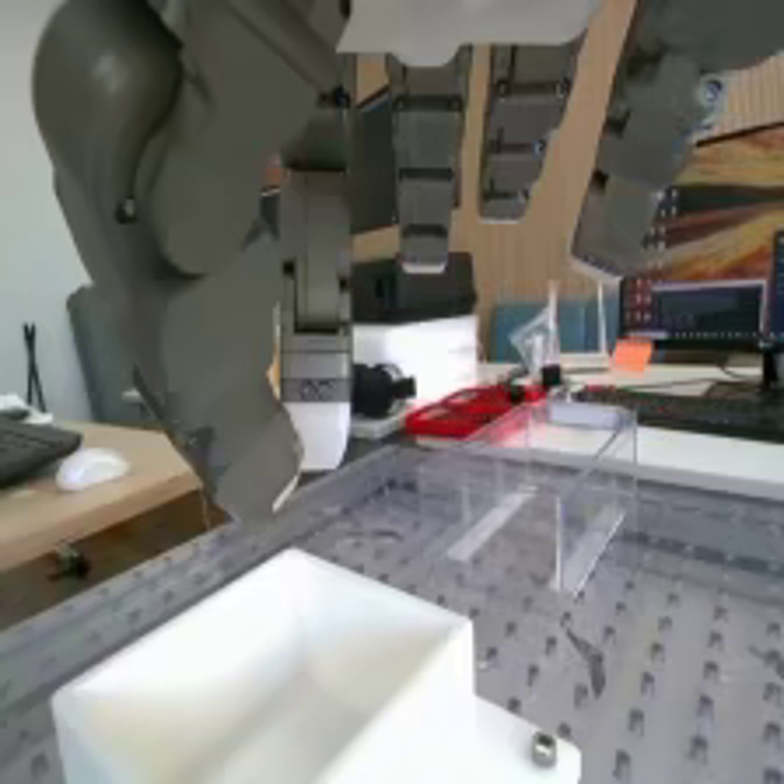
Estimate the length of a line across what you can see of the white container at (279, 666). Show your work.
Real span ≈ 13.5 cm
Opposite edges: (96, 666), (470, 666)
Span in the image = 470 - 96 = 374 px
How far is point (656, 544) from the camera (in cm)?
35.1
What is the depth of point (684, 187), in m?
0.971
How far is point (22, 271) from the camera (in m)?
2.808
